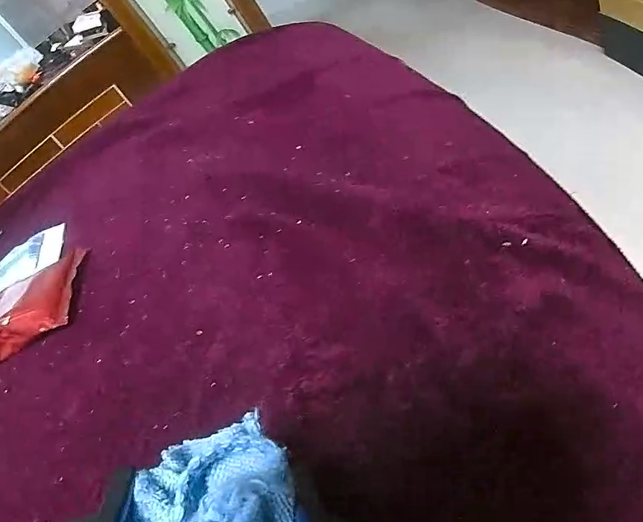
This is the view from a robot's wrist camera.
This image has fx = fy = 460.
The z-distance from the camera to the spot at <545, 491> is 10.6 cm.
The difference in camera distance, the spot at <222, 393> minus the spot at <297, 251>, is -4.2 cm.
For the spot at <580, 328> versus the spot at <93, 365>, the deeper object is the spot at <93, 365>.
